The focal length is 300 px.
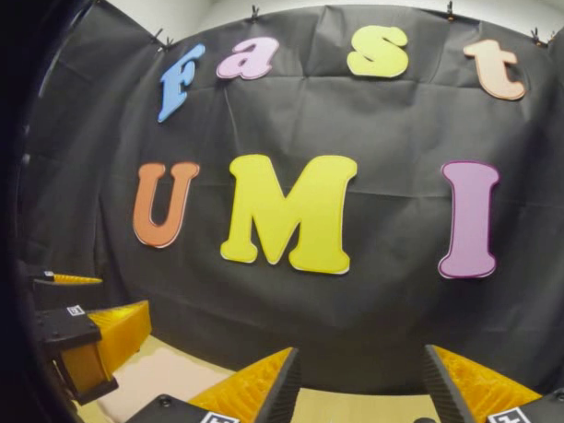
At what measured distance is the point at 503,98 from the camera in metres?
0.657

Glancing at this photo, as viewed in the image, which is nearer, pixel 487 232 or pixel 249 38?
pixel 487 232

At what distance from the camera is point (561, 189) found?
1.935 ft

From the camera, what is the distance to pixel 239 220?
0.836 m

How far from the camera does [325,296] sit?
73.1cm

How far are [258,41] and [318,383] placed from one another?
126.6 cm

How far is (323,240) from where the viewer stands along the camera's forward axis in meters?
0.748

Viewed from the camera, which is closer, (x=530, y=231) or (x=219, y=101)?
(x=530, y=231)

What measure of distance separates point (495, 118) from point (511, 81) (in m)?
0.202

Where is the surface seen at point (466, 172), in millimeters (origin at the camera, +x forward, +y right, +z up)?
(651, 450, 124)

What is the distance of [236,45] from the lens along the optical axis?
96.2 centimetres

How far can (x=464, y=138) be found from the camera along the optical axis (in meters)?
0.670

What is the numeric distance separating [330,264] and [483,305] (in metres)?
0.423

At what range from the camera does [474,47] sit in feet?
2.300

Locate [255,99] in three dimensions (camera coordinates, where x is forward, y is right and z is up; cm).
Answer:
(86.9, -9.6, 38.7)

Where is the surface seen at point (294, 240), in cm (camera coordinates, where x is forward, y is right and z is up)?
(78.2, 3.2, -8.2)

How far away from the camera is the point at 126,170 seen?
1094mm

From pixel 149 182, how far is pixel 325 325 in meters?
0.791

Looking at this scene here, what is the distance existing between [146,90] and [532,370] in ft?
5.990

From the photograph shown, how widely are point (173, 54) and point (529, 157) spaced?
1.407 m
